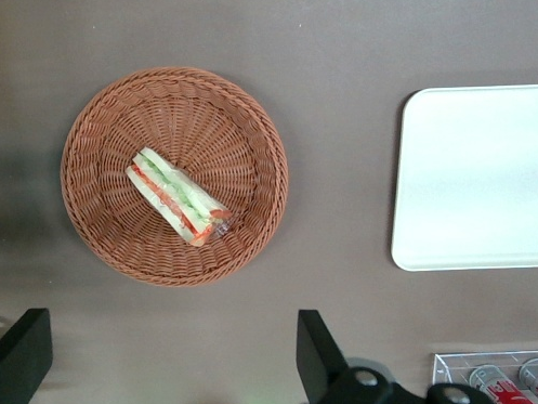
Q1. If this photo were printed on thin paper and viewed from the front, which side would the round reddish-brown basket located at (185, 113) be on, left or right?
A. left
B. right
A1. A

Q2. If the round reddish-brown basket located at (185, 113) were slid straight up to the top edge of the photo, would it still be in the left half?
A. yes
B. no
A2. A

